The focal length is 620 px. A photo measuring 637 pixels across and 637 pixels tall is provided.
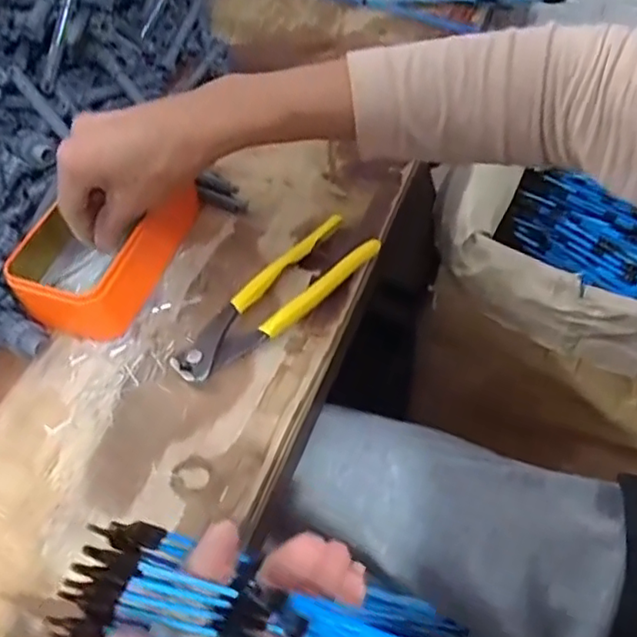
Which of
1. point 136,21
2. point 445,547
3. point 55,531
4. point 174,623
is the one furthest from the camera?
point 136,21

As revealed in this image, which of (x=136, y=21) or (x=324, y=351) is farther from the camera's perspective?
(x=136, y=21)

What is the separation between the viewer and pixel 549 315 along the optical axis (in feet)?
1.58

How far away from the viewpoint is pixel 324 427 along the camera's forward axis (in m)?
0.43

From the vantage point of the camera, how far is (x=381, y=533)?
1.303 feet

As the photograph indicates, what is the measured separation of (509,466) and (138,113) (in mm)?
339

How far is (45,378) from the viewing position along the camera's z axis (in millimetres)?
402

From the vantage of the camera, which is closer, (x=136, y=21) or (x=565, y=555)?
(x=565, y=555)

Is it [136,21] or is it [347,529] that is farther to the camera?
[136,21]

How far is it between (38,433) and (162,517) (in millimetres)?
100

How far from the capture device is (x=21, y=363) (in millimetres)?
408

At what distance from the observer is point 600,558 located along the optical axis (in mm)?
404

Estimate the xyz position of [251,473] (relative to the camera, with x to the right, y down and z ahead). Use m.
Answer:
(-0.039, 0.091, 0.362)

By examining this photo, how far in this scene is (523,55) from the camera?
0.33 metres

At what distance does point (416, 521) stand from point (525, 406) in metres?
0.26

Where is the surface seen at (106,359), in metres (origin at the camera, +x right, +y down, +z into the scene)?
(-0.140, 0.027, 0.408)

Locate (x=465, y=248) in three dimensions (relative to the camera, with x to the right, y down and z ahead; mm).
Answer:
(119, -57, 499)

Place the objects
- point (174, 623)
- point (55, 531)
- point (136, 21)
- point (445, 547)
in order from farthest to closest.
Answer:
point (136, 21), point (445, 547), point (55, 531), point (174, 623)

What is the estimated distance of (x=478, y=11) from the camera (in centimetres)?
58.7

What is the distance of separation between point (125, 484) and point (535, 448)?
457 millimetres

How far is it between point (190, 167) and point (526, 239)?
45.3cm

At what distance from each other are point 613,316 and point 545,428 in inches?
7.96

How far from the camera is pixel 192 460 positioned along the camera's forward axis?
36.6 centimetres
